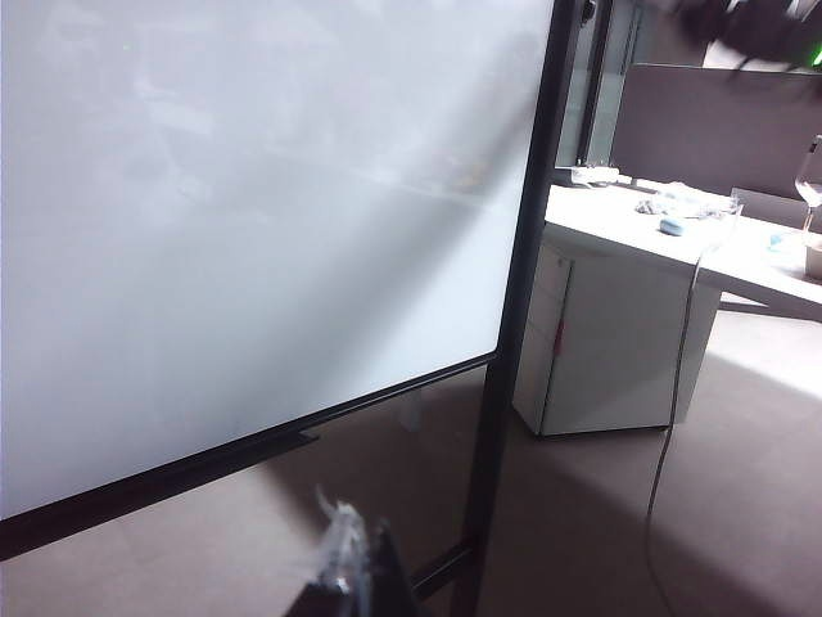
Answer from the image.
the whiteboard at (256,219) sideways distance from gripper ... left: 5.0 in
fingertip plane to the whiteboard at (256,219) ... 14.9 in
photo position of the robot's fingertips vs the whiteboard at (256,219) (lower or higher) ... lower
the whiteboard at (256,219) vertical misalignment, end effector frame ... down: 3.3 in
